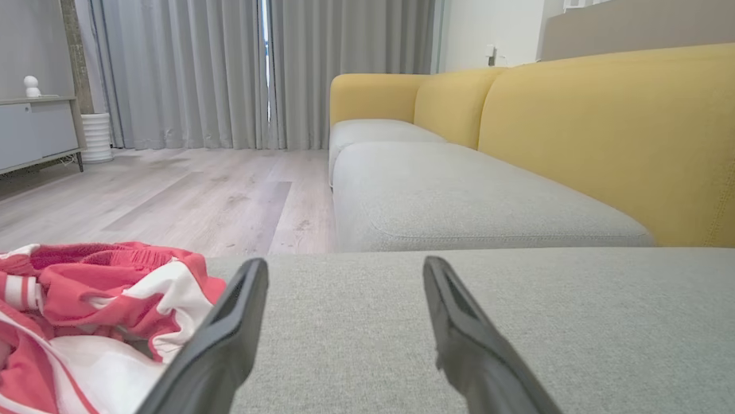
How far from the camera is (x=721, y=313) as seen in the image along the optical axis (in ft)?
1.171

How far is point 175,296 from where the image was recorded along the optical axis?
26.4cm

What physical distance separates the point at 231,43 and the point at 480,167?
10.244 feet

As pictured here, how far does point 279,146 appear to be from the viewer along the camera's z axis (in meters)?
3.788

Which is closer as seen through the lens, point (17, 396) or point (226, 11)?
point (17, 396)

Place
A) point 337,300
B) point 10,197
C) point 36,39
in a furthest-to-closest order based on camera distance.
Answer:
point 36,39 → point 10,197 → point 337,300

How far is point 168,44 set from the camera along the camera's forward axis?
11.322ft

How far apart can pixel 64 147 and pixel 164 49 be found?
1.477 meters

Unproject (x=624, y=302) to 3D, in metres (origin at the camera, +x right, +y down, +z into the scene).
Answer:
(0.241, 0.089, 0.367)

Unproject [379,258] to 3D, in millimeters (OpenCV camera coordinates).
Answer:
(15, 63, 471)

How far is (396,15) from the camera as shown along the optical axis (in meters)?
3.619

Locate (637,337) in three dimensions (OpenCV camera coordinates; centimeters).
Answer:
(21.7, 10.5, 31.1)

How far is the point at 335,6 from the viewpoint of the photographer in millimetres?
3538

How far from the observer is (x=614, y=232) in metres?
0.723

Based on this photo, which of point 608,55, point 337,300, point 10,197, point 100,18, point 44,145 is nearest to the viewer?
point 337,300

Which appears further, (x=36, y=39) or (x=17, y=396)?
(x=36, y=39)

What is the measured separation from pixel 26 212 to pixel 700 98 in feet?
8.105

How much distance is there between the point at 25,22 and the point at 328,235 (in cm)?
270.6

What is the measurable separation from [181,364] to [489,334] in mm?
59

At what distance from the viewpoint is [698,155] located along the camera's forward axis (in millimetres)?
726

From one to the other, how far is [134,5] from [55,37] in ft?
2.511

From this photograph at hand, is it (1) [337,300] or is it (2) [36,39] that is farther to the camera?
(2) [36,39]

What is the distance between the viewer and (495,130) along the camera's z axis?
1.594 meters
